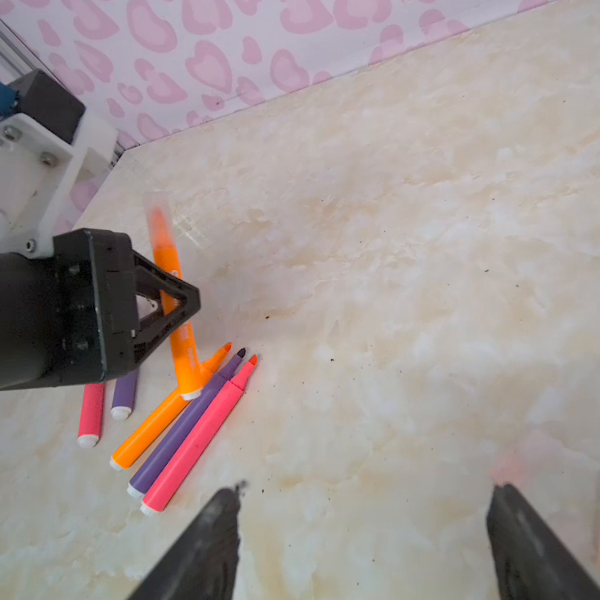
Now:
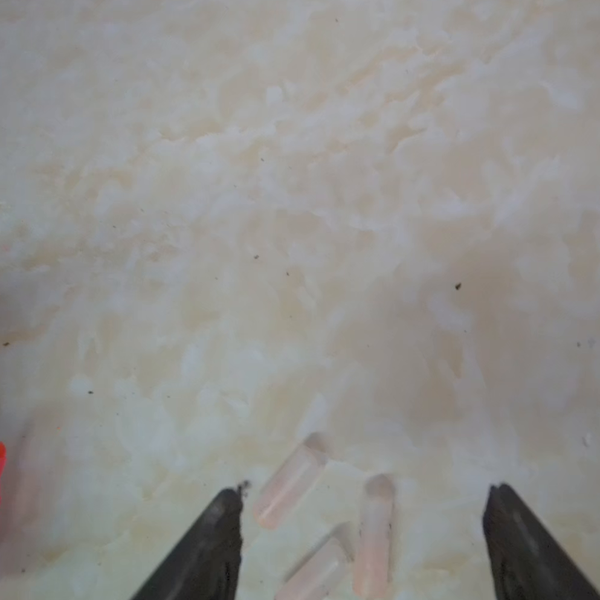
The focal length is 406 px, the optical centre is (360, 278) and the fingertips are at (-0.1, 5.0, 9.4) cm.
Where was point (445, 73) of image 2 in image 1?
out of view
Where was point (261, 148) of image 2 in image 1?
[493, 191]
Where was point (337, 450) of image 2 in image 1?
[572, 440]
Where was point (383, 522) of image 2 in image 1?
out of view
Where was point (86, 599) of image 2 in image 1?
[315, 526]
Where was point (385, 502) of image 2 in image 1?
out of view
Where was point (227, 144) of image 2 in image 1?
[461, 187]
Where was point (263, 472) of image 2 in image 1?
[491, 447]
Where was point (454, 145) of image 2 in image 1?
out of view
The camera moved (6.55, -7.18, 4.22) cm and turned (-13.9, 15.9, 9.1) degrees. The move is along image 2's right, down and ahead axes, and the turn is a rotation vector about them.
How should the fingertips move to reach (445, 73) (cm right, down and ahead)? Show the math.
In image 1: out of view, so can't triangulate
Estimated depth: about 25.7 cm
Right of the camera: about 5.4 cm
Down from the camera: about -12.2 cm
From the fingertips = (right, down, depth) - fingertips = (5.4, -12.2, 25.7) - (-0.1, 5.0, 9.4) = (5.5, -17.2, 16.3) cm
Is that point where the fingertips would close? no
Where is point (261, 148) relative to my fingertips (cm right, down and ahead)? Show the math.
In image 1: (493, 191)
Lens distortion: small
Without the rotation = (493, 191) rotated by (13.9, -15.9, -9.1) degrees = (358, 74)
Parallax in x = 358 - 261 = 97 px
Pixels from centre = 358 - 360 = -2 px
Depth = (focal length * move right - pixels from centre * move ahead) / parallax = (406 * 6.55 - (-2) * 4.22) / 97 = (2659.3 - (-8.44)) / 97 = 2667.74 / 97 = 27.5 cm
Right of the camera: about -6.7 cm
Down from the camera: about -8.2 cm
From the fingertips = (right, down, depth) - fingertips = (-6.7, -8.2, 27.5) - (-0.1, 5.0, 9.4) = (-6.6, -13.2, 18.1) cm
Is that point where the fingertips would close? no
